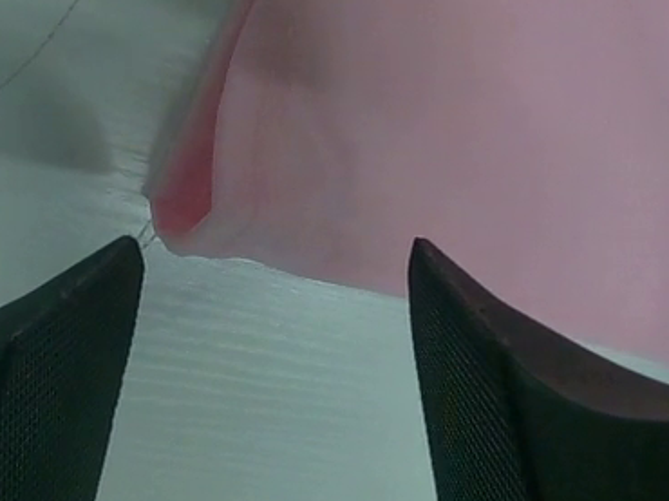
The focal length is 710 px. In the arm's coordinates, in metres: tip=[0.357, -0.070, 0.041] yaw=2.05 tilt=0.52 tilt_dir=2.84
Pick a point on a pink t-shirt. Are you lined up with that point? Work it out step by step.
Pink t-shirt: pixel (534, 55)
Where the gripper would land: (228, 179)
Offset right in the picture ≈ 0.084 m
Offset up in the picture ≈ 0.021 m
Picture right, in the arm's axes = (cos(yaw), sin(yaw)) = (cos(2.05), sin(2.05)) = (-0.461, 0.887)
Picture up, in the arm's axes = (-sin(yaw), cos(yaw)) = (-0.887, -0.461)
Move = offset right × picture right + offset up × picture up = 0.084 × (-0.461, 0.887) + 0.021 × (-0.887, -0.461) = (-0.057, 0.065) m
New position = tip + move = (0.357, -0.070) + (-0.057, 0.065) = (0.300, -0.005) m
Length of the move = √((-0.057)² + 0.065²) = 0.086 m
Lined up (within 0.02 m)? 0.086 ≥ 0.02, so no
